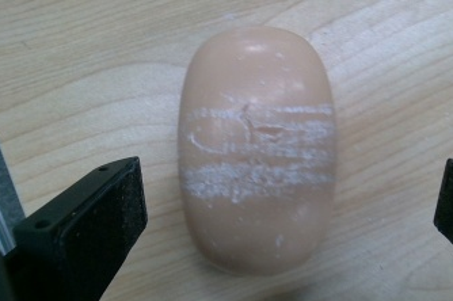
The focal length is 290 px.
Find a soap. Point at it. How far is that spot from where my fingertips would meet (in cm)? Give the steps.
Where the fingertips would meet: at (285, 179), depth ≈ 11.2 cm
Soap: at (258, 125), depth ≈ 9.8 cm
Forward = object depth − fingertip depth = 9.8 − 11.2 = -1.4 cm
Right of the fingertips ≈ -1.0 cm
Down from the fingertips ≈ -1.9 cm
Total distance = √(forward² + right² + down²) = √((-1.4)² + (-1.0)² + (-1.9)²) = 2.6 cm
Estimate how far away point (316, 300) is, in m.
0.128
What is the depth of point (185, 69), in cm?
12.3
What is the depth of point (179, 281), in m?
0.127
